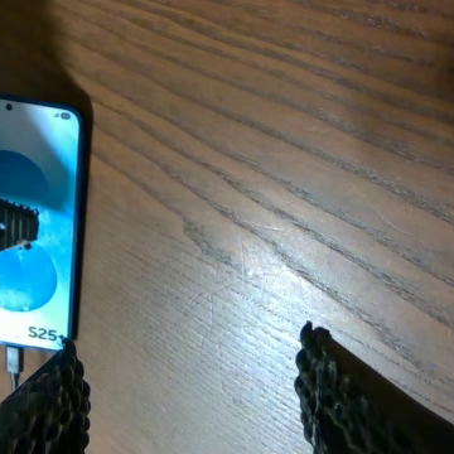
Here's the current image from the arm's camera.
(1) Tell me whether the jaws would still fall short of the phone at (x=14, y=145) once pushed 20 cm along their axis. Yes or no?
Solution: No
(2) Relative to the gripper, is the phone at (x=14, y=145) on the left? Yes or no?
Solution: Yes
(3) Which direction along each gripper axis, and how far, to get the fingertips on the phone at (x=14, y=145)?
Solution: Left 8.4 cm, then up 2.1 cm, then forward 13.5 cm
